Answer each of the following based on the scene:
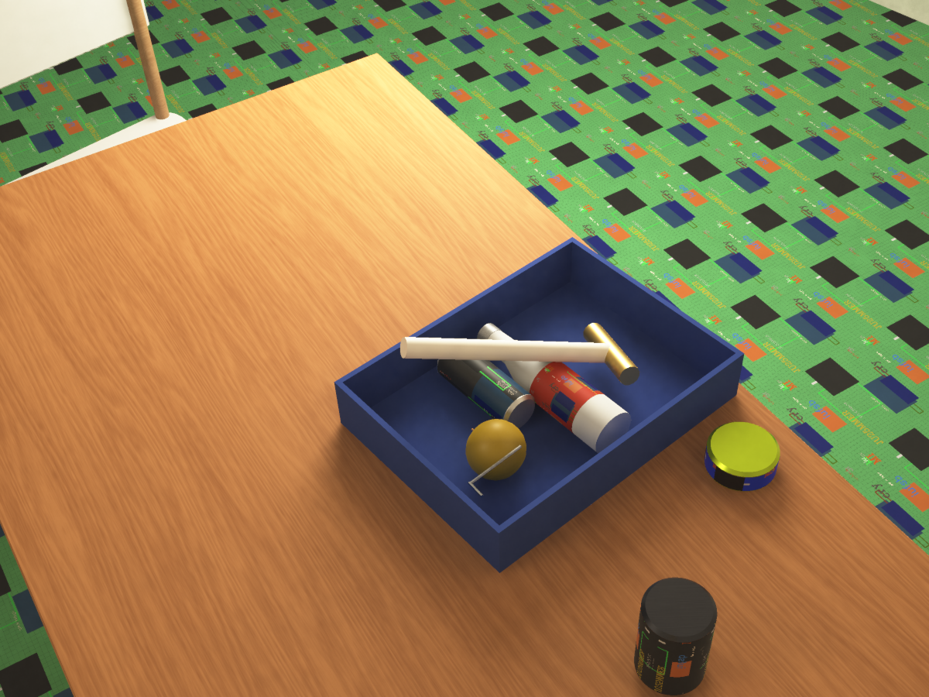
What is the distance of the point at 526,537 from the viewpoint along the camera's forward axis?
132.9 cm

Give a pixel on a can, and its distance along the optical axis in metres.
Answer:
(742,456), 1.392 metres

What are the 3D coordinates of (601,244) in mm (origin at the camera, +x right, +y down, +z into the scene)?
(324, -245, 2811)

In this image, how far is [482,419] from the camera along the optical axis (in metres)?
1.49

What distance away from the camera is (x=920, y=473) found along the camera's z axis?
2.30m

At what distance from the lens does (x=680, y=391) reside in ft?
4.96

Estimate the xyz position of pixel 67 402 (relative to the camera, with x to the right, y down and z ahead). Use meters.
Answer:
(-0.512, 0.069, 1.539)

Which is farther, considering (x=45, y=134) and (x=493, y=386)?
(x=45, y=134)

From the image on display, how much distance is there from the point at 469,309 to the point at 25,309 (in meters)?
0.63

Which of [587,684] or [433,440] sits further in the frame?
[433,440]

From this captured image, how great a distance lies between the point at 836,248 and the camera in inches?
109.04

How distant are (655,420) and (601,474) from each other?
90 mm

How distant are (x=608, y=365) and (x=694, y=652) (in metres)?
0.42

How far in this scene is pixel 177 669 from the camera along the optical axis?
1261mm

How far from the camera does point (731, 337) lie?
2.58m

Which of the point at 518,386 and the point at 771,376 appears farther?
the point at 771,376

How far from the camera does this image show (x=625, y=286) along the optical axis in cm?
156.6

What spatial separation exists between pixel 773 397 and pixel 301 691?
4.850 ft
